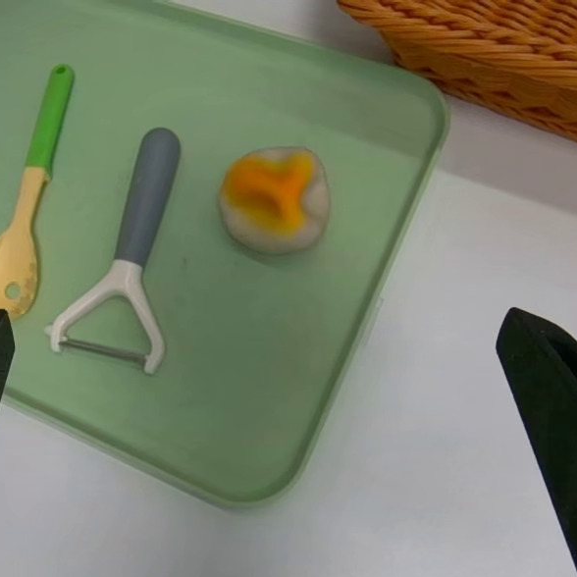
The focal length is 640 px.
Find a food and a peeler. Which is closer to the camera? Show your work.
Food: at (274, 192), depth: about 32.5 cm
Peeler: at (160, 145), depth: about 36.8 cm
Depths: 32.5 < 36.8
Closer: food
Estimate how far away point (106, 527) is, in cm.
34.1
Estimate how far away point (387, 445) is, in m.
0.33
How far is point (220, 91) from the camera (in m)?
0.40
